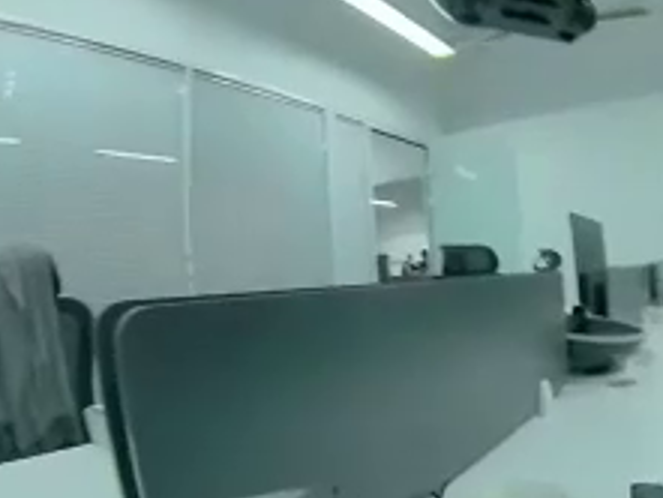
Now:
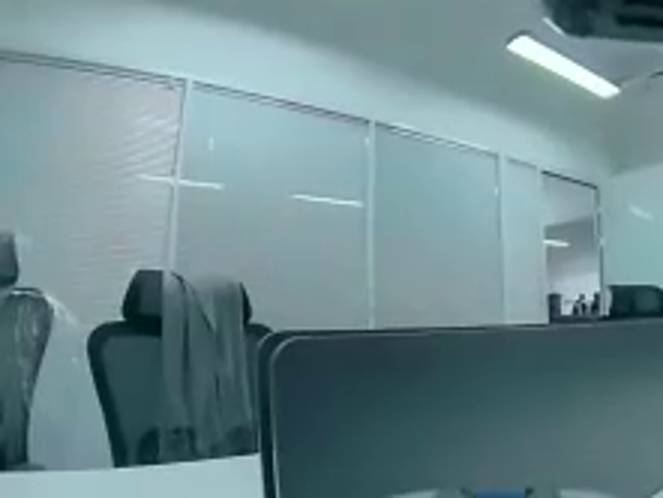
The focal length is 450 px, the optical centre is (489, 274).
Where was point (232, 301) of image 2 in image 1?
[39, 274]
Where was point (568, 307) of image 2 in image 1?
[397, 267]
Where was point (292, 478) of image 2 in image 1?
[149, 463]
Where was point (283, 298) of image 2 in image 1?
[92, 268]
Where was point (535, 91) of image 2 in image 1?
[367, 45]
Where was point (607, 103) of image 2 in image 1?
[439, 63]
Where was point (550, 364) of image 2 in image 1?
[394, 324]
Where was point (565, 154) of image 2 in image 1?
[395, 112]
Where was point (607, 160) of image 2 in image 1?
[437, 120]
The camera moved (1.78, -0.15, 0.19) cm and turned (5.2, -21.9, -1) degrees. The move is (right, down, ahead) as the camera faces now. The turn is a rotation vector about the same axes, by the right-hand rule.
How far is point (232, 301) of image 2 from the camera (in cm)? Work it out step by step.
Same point in image 1: (39, 274)
Lens distortion: too large to triangulate
Depth by eye ≈ 116.4 cm
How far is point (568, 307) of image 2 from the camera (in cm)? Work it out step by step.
Same point in image 1: (397, 267)
Lens distortion: small
Corrected for the turn = (397, 267) rotated by (-5.2, 21.9, 1) degrees = (571, 308)
Disparity in x = 571 - 568 = 3 px, too small to triangulate
Depth by eye ≈ 406.9 cm
